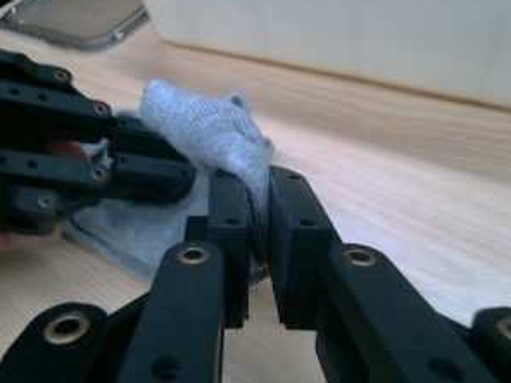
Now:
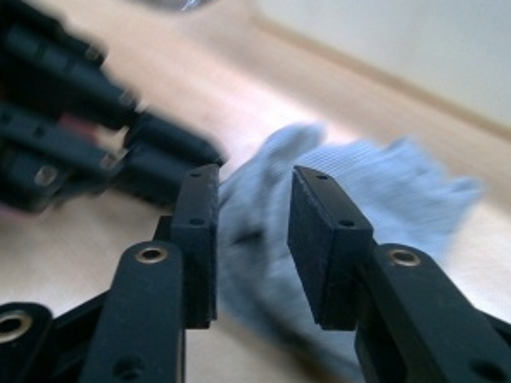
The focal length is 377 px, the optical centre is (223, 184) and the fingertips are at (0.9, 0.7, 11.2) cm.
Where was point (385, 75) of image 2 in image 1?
[259, 58]
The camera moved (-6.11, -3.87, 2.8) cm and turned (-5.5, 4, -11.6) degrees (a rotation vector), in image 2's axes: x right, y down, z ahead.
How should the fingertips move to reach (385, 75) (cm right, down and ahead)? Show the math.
In image 1: (259, 58)
Lens distortion: small
With the camera's turn undone = (259, 58) rotated by (5.5, -4, 11.6) degrees = (263, 25)
Parallax in x = 263 - 385 = -122 px
Pixels from centre = 263 - 223 = 40 px
Depth = (focal length * move right - pixels from centre * move ahead) / parallax = (377 * (-6.11) - 40 * 2.8) / (-122) = (-2303.47 - 112) / (-122) = -2415.47 / (-122) = 19.8 cm
Right of the camera = (x - centre x) * depth / focal length = (385 - 223) * 19.8 / 377 = 8.5 cm
Down from the camera = (y - centre y) * depth / focal length = (75 - 184) * 19.8 / 377 = -5.7 cm
Offset = (right, down, depth) - fingertips = (8.5, -5.7, 19.8) - (0.9, 0.7, 11.2) = (7.6, -6.4, 8.6) cm
Would the fingertips close on that exact spot? no
